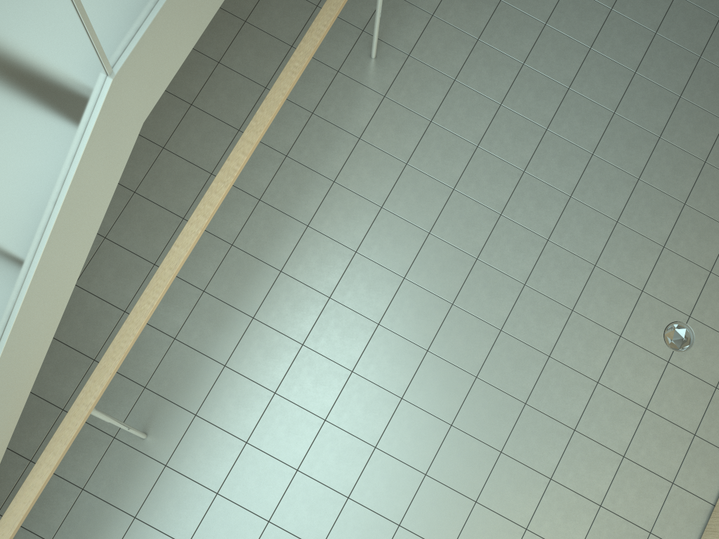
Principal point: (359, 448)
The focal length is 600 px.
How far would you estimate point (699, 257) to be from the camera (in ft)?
12.0

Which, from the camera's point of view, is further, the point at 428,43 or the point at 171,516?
the point at 428,43

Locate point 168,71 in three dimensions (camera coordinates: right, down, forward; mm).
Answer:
(-649, -1280, 2030)

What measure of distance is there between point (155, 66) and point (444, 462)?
227 centimetres

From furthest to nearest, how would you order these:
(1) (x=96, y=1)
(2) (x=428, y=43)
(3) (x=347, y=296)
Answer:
1. (2) (x=428, y=43)
2. (3) (x=347, y=296)
3. (1) (x=96, y=1)

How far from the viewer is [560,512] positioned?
3.39 m

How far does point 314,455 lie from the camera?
3342 mm

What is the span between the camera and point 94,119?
182cm

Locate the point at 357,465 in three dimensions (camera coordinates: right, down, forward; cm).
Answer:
(-1, 10, 335)

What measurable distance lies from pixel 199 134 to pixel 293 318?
126 centimetres

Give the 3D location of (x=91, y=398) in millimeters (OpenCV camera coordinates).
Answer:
(-1102, -205, 2455)

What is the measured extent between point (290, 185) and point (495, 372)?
64.5 inches

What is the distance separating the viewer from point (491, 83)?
3.70 m

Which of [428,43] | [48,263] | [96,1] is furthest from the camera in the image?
[428,43]

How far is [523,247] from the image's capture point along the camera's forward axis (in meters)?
3.58

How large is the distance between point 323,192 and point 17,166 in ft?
7.08

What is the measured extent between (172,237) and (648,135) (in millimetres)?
2992

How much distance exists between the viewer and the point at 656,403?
3507 mm

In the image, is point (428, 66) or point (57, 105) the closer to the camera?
point (57, 105)

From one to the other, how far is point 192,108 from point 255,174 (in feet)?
1.82

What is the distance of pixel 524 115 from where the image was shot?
3.69m

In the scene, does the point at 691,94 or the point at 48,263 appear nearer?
the point at 48,263

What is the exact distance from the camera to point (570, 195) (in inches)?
143
